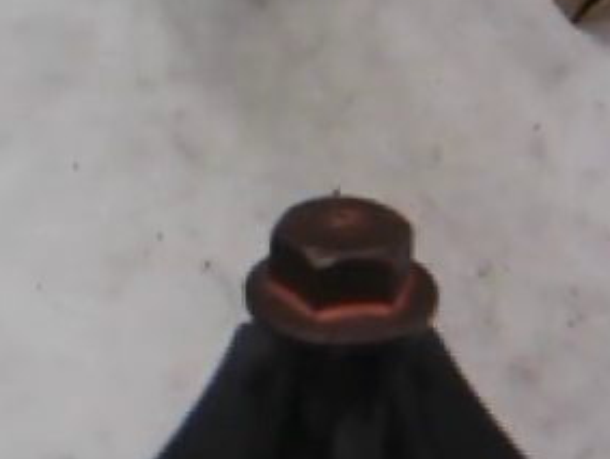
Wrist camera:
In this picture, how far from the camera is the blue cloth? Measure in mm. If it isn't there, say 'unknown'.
unknown
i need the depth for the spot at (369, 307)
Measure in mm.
106
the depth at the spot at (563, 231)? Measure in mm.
396
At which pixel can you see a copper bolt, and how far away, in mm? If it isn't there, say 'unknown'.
(341, 281), 104 millimetres
